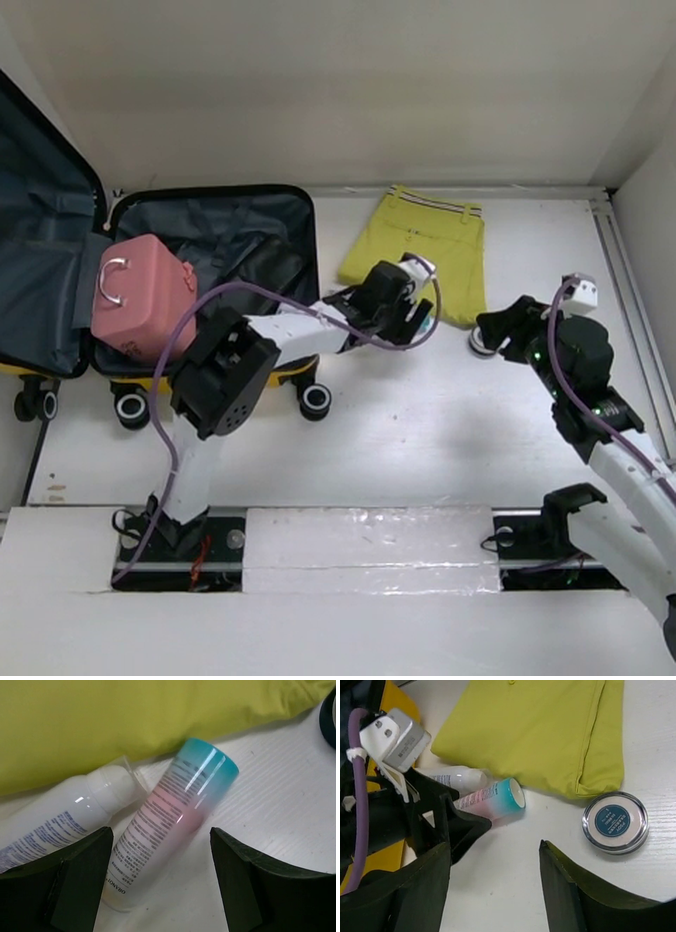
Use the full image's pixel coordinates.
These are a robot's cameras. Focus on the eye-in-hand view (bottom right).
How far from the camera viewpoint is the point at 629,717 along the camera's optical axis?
13.06 inches

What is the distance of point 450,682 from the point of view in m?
0.55

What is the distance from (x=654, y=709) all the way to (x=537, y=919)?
278 mm

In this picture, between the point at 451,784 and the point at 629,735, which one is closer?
the point at 629,735

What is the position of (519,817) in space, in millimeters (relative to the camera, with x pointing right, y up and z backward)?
(16, -16, -361)

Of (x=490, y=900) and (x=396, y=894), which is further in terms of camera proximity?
(x=490, y=900)

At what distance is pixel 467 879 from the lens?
0.37 meters

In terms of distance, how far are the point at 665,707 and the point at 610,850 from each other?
18.1 cm

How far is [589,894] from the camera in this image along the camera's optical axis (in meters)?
0.07

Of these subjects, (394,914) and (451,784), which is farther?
(451,784)

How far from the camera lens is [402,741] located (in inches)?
8.58

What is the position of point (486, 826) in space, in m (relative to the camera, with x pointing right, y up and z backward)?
(-0.027, -0.025, -0.337)

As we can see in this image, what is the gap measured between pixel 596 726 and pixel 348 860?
1.015 ft

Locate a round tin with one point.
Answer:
(615, 822)

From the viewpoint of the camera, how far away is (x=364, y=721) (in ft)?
0.74

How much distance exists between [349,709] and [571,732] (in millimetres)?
464

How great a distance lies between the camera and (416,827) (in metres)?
0.27

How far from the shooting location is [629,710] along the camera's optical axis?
0.34 metres
